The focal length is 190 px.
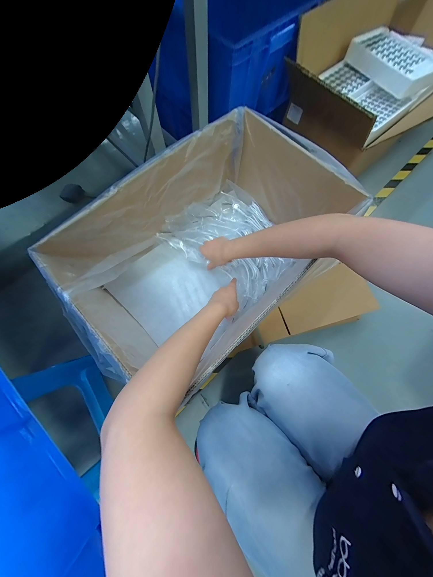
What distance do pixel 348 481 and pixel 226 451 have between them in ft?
0.47

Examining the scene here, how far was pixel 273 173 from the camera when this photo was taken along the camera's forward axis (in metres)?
0.46

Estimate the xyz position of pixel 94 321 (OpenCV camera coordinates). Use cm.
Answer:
(-18.7, 5.1, 28.5)

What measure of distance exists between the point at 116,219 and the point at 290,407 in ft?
1.55

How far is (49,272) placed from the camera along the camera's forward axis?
298 millimetres

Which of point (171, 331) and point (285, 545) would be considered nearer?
point (285, 545)

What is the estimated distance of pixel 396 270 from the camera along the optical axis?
0.760ft

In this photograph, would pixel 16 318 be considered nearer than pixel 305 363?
No

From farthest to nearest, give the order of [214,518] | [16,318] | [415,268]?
[16,318]
[415,268]
[214,518]

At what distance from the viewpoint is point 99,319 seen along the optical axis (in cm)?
30.5

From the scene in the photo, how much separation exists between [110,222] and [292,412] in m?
0.48

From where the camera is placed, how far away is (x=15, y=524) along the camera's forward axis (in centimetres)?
17.2

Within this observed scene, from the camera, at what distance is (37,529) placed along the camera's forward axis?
18.0 centimetres

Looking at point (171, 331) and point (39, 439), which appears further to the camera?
point (171, 331)

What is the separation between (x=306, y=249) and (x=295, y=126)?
2.287 ft

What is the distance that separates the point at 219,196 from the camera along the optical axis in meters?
0.60

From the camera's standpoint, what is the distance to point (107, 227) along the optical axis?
379 mm

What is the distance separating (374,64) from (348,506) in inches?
43.69

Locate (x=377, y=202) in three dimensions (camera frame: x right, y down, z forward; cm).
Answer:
(82.2, -44.0, 94.9)

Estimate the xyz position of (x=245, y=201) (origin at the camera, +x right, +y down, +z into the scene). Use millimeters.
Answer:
(92, -273, 587)

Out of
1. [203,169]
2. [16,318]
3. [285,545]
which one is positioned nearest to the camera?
[285,545]

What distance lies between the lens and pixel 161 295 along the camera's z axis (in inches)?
20.83

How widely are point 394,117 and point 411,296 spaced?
35.10 inches
